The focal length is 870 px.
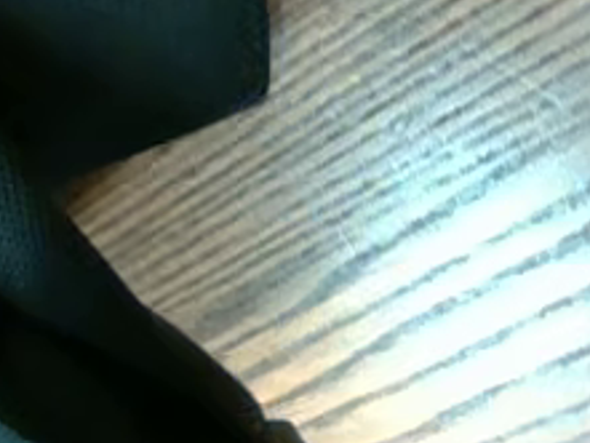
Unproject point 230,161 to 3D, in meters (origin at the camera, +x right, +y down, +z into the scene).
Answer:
(-0.011, -0.010, 0.142)

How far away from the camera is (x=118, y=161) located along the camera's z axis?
0.145m

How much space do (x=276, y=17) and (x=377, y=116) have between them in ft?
0.072

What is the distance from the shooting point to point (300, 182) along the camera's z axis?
0.467 feet

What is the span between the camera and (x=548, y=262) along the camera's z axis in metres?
0.145

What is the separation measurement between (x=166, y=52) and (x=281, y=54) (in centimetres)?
1.7

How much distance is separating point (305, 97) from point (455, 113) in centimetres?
2.3

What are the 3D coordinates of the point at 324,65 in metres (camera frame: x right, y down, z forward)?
(0.004, -0.024, 0.130)

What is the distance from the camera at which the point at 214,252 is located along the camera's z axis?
153 mm

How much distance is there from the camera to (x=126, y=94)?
131mm

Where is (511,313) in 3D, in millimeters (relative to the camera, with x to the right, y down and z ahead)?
(36, 15, 152)

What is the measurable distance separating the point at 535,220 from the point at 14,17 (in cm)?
8.6

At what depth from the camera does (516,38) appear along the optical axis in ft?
0.405

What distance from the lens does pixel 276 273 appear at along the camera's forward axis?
0.505 ft

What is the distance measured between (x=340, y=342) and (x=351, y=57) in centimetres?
5.7

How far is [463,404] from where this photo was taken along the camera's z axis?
0.166 meters

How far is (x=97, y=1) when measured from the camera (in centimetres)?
12.2

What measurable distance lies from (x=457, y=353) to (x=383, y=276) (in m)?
0.021
